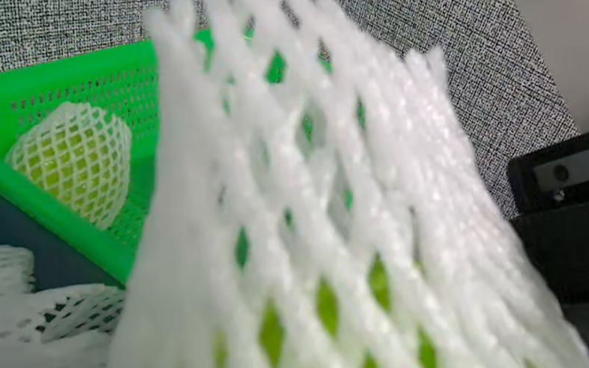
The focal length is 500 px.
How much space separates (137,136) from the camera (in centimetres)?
52.4

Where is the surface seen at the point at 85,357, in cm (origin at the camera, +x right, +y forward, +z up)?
(-10.2, 27.4, -8.2)

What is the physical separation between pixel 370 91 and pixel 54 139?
36.2 centimetres

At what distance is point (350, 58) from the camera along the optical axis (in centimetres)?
7.5

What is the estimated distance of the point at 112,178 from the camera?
0.41m

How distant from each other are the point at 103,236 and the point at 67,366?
0.07 m

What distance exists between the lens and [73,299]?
0.891 feet

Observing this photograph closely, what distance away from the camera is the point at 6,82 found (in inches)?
15.93

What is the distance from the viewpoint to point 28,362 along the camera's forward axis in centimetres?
26.6

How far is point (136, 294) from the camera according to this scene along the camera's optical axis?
0.246ft

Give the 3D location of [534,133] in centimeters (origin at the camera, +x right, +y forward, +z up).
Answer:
(31.6, 61.6, 6.2)

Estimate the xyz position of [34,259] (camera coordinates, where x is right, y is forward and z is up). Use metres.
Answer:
(-0.154, 0.333, -0.042)

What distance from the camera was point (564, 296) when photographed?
128 millimetres

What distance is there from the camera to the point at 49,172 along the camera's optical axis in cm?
38.3
